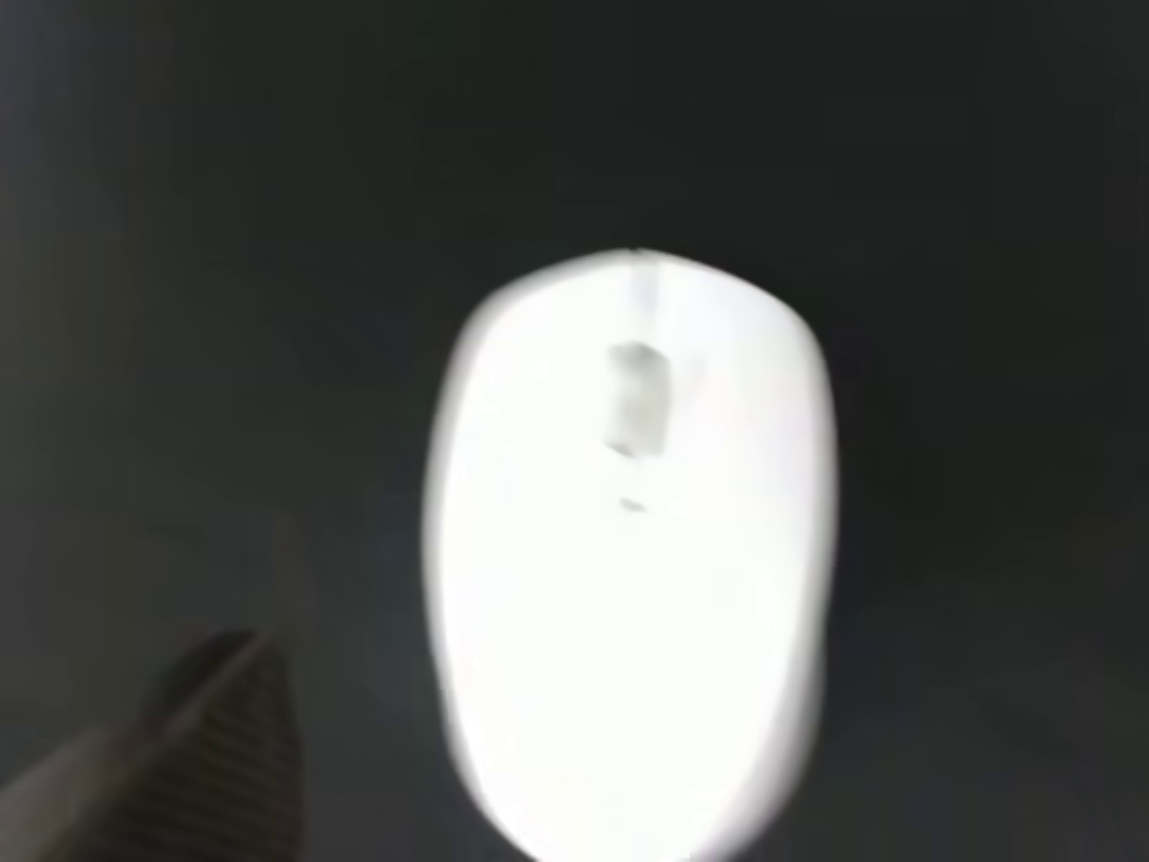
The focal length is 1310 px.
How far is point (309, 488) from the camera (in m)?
0.22
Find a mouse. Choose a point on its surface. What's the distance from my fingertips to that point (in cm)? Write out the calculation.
Where the fingertips would meet: at (721, 673), depth ≈ 12.0 cm
Mouse: at (630, 533), depth ≈ 21.7 cm
Forward = object depth - fingertip depth = 21.7 - 12.0 = 9.7 cm
Right of the fingertips ≈ -1.3 cm
Down from the fingertips ≈ 0.1 cm
Straight-line distance = sqrt(forward^2 + right^2 + down^2) = sqrt(9.7^2 + (-1.3)^2 + 0.1^2) = 9.8 cm
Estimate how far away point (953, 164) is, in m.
0.22
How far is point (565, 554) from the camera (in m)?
0.22
